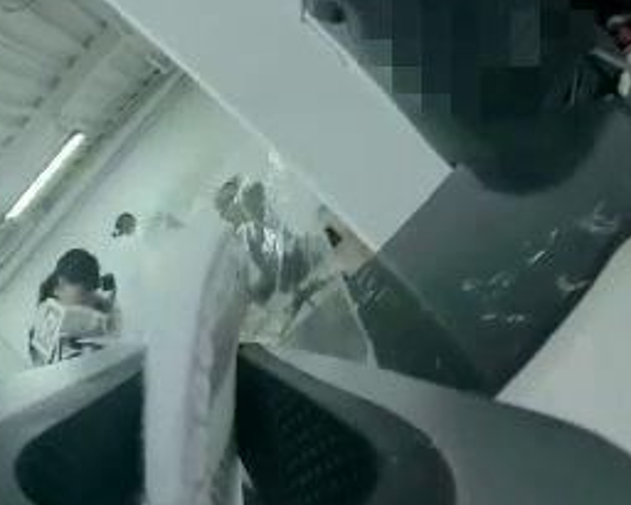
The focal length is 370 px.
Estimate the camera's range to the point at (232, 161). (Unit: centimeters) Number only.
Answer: 403.9
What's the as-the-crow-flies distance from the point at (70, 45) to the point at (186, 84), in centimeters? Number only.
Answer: 167.9
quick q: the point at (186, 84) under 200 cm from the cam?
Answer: No.
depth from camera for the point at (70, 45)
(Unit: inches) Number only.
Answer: 86.0
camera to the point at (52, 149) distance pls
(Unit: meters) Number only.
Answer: 2.809
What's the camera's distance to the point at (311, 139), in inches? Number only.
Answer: 30.9
